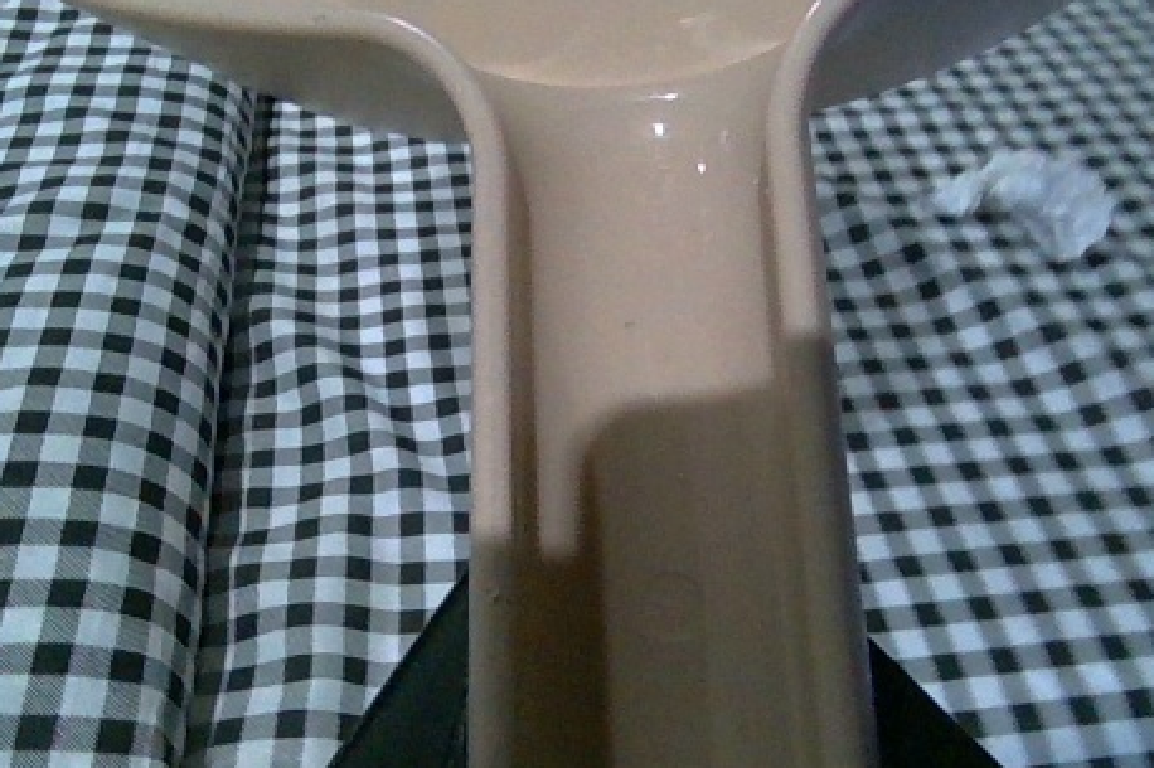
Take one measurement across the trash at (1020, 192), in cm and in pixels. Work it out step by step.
Actual size ~ 7.8 cm
Edge pixels: (968, 172), (1108, 228)
Size in pixels = sqrt((1108 - 968)**2 + (228 - 172)**2) = 151 px
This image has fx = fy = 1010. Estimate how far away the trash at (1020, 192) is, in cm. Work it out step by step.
Depth = focal length * actual size / size in pixels = 1010 * 7.8 / 151 = 52.2 cm
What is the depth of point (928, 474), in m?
0.427
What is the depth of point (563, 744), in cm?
7.9
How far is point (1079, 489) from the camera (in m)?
0.419
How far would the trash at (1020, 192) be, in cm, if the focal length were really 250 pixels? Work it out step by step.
Depth = focal length * actual size / size in pixels = 250 * 7.8 / 151 = 12.9 cm
